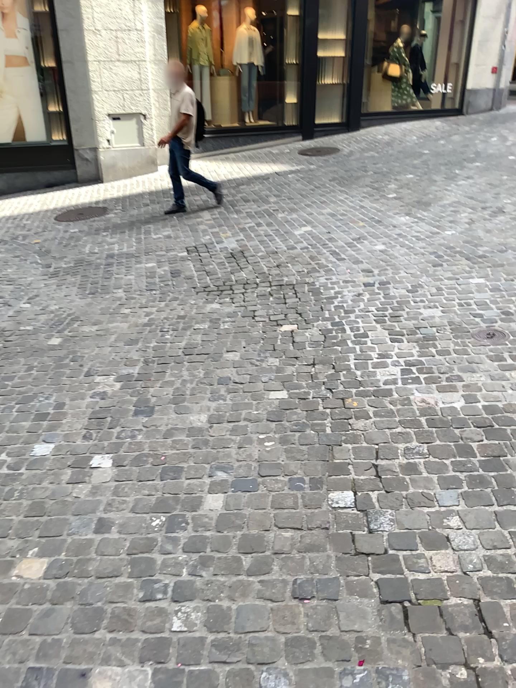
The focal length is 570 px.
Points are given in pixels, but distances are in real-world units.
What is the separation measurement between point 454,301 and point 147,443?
2.39m

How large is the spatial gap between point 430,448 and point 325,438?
1.49ft

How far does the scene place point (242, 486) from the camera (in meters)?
2.32

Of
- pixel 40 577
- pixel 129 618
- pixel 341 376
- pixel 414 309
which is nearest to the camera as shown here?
pixel 129 618

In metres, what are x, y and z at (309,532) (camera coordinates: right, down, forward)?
(0.19, 0.70, 2.04)

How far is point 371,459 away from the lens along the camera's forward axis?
241cm

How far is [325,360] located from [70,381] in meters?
1.50

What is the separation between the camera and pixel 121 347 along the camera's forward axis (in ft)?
12.4

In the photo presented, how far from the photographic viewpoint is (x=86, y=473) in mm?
2479

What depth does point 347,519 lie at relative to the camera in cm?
209

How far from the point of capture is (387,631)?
165 cm

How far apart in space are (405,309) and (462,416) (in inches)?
54.6

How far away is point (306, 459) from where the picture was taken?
2.45 meters

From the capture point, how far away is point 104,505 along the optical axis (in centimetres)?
226

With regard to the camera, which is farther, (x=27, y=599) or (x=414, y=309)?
(x=414, y=309)

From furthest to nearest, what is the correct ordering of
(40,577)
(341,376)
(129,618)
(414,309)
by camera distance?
(414,309) > (341,376) > (40,577) > (129,618)

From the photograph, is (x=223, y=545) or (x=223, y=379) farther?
(x=223, y=379)

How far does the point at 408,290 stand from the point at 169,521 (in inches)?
108

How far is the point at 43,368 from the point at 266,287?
186 cm

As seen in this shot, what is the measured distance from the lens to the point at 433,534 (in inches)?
78.0

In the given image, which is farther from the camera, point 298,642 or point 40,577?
point 40,577

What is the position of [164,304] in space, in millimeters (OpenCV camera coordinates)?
(-732, -258, 4500)

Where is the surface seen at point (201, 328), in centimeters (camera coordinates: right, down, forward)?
(-38, -6, 396)
